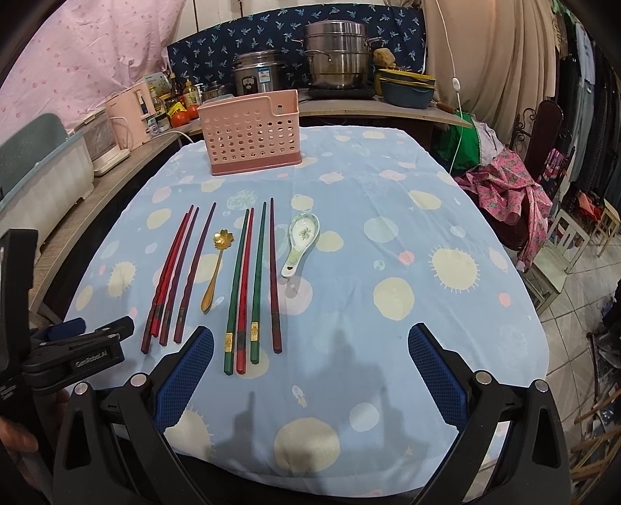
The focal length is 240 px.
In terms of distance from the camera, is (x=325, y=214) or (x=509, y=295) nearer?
(x=509, y=295)

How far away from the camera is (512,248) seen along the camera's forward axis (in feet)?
2.350

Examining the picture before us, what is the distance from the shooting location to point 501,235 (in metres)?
0.726

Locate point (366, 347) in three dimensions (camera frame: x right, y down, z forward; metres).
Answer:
(0.048, 0.076, 0.199)

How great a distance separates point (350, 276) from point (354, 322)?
5.4 cm

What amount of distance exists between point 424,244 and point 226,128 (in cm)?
37.7

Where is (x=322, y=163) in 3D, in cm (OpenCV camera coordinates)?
(2.0, -18.3, 42.8)

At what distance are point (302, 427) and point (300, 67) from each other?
1.450m

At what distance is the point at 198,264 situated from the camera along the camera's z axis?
278 mm

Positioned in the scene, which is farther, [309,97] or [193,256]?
[309,97]

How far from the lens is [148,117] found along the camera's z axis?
682 millimetres

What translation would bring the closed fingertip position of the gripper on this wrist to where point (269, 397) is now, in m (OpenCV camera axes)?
(-0.036, 0.075, 0.044)

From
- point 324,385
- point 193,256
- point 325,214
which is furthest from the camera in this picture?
point 325,214

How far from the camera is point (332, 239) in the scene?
292 mm

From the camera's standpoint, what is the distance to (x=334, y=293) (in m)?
0.241

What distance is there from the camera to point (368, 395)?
0.557 feet

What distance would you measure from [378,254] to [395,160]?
0.901ft

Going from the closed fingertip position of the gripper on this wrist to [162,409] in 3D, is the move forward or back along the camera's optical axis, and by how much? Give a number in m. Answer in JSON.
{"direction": "back", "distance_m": 0.073}

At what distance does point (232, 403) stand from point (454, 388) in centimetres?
17.4

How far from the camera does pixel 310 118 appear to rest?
2.458ft

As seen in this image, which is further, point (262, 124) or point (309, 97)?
point (309, 97)

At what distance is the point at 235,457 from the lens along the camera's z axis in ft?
0.446

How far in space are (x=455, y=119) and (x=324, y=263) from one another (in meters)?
0.858

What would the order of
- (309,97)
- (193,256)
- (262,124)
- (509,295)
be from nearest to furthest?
(509,295), (193,256), (262,124), (309,97)

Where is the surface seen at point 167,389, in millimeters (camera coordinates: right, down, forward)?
(-50, 45, 64)

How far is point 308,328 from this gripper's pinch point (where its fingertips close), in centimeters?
9.1

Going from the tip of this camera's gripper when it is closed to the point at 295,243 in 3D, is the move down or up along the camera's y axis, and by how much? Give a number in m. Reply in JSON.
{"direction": "up", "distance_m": 0.058}
